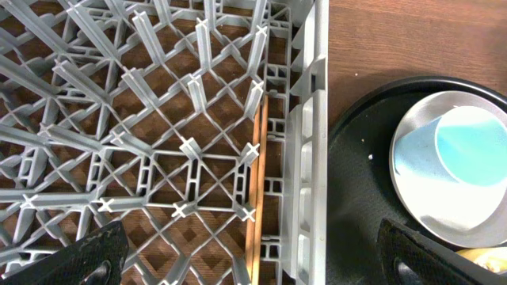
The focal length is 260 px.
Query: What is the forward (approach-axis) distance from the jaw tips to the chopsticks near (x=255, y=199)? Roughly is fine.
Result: Approximately 144 millimeters.
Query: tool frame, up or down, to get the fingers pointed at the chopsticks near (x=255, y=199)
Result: Down.
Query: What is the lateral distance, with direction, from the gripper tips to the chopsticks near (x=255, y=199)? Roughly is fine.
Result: 2 millimeters right.
